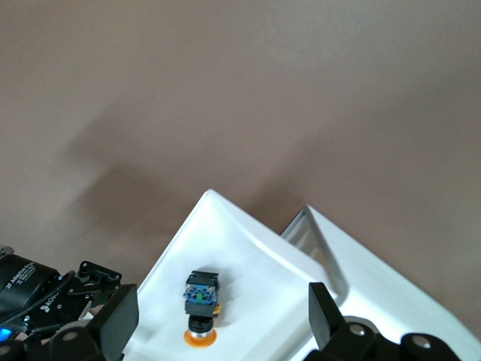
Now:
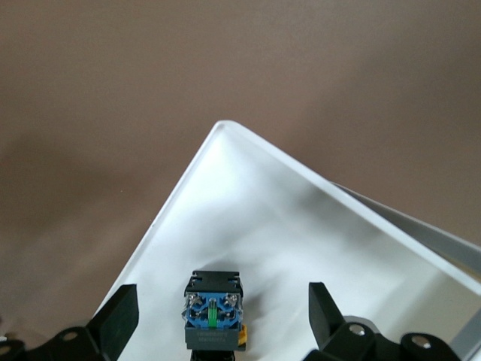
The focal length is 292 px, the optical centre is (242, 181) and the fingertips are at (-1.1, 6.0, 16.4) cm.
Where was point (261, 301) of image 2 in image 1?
[231, 291]
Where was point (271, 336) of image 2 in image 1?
[237, 312]
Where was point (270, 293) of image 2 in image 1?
[236, 287]
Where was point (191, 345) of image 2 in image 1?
[188, 312]
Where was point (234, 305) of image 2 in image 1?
[211, 293]
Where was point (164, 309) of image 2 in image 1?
[175, 290]
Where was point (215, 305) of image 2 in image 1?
[201, 292]
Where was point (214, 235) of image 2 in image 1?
[205, 251]
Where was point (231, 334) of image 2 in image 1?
[209, 308]
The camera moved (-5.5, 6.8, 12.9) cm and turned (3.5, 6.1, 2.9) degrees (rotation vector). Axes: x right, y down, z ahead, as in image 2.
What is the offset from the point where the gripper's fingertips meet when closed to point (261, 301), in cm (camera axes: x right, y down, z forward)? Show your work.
Match in image 1: (231, 291)
Lens distortion: small
Without the rotation = (231, 291) rotated by (-3.5, -6.1, -2.9) degrees = (205, 314)
Disparity in x = 205 - 261 = -56 px
Pixels from centre = 205 - 242 = -37 px
Depth = (focal length * move right - pixels from centre * move ahead) / disparity = (292 * (-5.5) - (-37) * 12.9) / (-56) = (-1606 - (-477.3)) / (-56) = -1128.7 / (-56) = 20.2 cm
Right of the camera = (x - centre x) * depth / focal length = (261 - 242) * 20.2 / 292 = 1.3 cm
Down from the camera = (y - centre y) * depth / focal length = (301 - 181) * 20.2 / 292 = 8.3 cm
Offset = (right, down, depth) - fingertips = (1.3, 8.3, 20.2) - (-1.1, 6.0, 16.4) = (2.4, 2.3, 3.8) cm
Would the fingertips close on that exact spot? no
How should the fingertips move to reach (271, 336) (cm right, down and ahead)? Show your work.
Match in image 1: (237, 312)
Lens distortion: small
Without the rotation = (237, 312) rotated by (-3.5, -6.1, -2.9) degrees = (212, 336)
Disparity in x = 212 - 271 = -59 px
Pixels from centre = 212 - 242 = -30 px
Depth = (focal length * move right - pixels from centre * move ahead) / disparity = (292 * (-5.5) - (-30) * 12.9) / (-59) = (-1606 - (-387)) / (-59) = -1219 / (-59) = 20.7 cm
Right of the camera = (x - centre x) * depth / focal length = (271 - 242) * 20.7 / 292 = 2.1 cm
Down from the camera = (y - centre y) * depth / focal length = (336 - 181) * 20.7 / 292 = 11.0 cm
Offset = (right, down, depth) - fingertips = (2.1, 11.0, 20.7) - (-1.1, 6.0, 16.4) = (3.2, 5.0, 4.3) cm
Would the fingertips close on that exact spot? no
